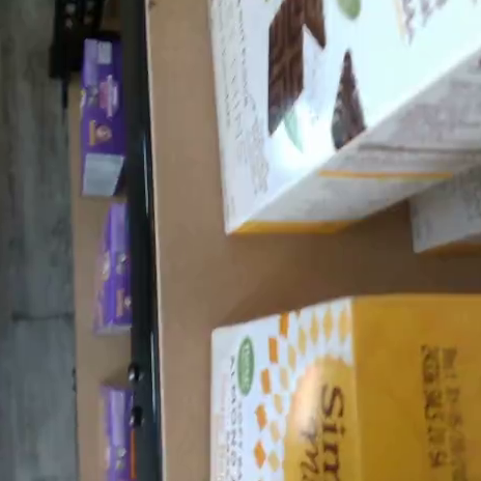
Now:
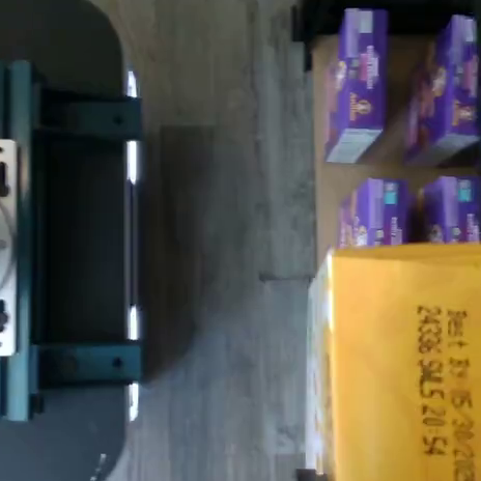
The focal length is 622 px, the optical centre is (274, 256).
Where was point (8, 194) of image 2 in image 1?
out of view
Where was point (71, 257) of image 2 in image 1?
out of view
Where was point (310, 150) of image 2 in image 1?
[70, 186]
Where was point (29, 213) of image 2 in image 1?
out of view
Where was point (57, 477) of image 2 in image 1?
out of view
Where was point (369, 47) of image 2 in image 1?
[107, 77]
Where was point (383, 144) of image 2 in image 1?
hidden
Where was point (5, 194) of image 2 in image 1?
out of view
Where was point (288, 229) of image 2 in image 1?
[46, 267]
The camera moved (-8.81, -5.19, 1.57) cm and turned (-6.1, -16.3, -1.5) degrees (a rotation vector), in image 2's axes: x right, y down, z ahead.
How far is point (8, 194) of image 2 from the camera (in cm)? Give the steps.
Match in image 1: out of view, so can't triangulate
Estimated depth ≈ 56.1 cm
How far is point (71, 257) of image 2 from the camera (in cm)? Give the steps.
Match in image 1: out of view, so can't triangulate
Estimated depth ≈ 63.4 cm
